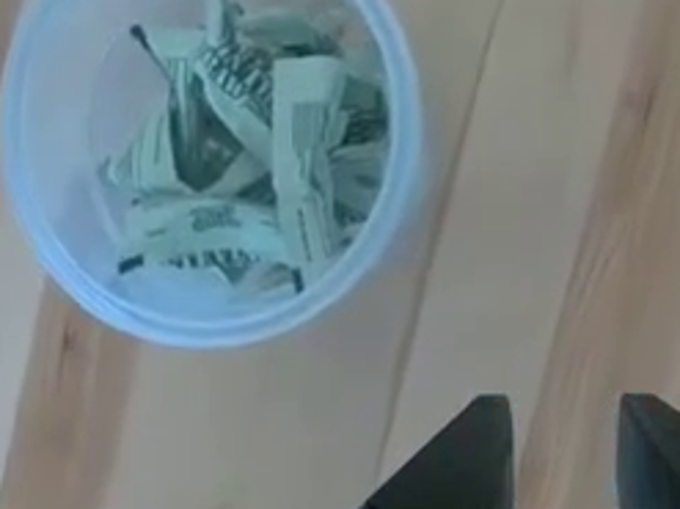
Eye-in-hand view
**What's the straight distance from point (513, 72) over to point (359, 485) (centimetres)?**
14.5 centimetres

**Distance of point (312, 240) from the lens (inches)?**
9.1 inches

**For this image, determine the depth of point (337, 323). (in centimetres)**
30.1 centimetres

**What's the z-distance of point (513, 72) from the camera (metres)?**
0.282 metres

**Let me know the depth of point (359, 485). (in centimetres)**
29.9 centimetres

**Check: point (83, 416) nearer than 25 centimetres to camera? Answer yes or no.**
No

